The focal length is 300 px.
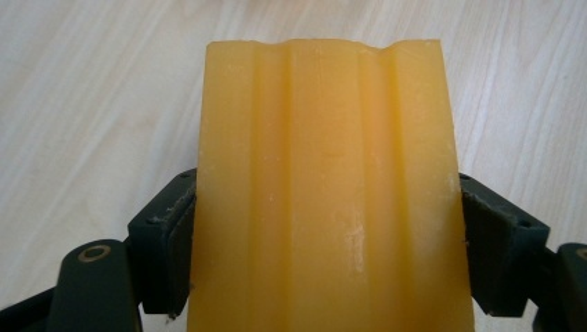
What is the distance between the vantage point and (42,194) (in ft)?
0.50

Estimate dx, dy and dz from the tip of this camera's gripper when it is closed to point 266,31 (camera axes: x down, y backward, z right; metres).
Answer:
(-0.081, -0.052, -0.025)

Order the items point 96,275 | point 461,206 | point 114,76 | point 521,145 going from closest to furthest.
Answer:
point 96,275 < point 461,206 < point 521,145 < point 114,76

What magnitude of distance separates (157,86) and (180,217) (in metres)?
0.12

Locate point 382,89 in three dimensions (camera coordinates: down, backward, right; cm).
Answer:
(-2.1, -8.3, 2.5)

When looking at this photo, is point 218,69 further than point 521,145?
No

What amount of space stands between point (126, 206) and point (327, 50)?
0.13 metres

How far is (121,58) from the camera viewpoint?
167mm

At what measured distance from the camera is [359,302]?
72 millimetres

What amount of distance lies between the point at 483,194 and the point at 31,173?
0.20 m

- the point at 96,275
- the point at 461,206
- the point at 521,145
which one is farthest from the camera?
the point at 521,145

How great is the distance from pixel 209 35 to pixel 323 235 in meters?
0.14

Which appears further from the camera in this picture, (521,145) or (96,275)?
(521,145)

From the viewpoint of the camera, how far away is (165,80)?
162 millimetres

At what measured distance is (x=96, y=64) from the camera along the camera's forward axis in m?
0.17

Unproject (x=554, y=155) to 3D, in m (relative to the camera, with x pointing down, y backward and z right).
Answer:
(-0.005, -0.142, 0.126)

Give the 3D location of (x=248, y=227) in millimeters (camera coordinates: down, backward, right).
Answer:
(16, -76, -11)

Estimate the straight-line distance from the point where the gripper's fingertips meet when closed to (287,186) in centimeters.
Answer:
3.7

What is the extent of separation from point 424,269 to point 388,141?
0.03 metres

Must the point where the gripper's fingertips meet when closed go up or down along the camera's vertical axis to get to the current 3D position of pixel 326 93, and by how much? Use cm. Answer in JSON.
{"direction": "up", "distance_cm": 2.6}

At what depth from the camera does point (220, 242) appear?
7.6 centimetres

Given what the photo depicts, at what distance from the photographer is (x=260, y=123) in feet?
0.27

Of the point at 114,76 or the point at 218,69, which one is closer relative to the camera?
the point at 218,69

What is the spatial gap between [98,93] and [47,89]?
3.1cm

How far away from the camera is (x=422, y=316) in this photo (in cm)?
7.1

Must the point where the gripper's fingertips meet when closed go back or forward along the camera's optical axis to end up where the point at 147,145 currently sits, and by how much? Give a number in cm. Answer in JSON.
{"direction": "forward", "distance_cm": 4.3}

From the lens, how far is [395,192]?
0.252 feet
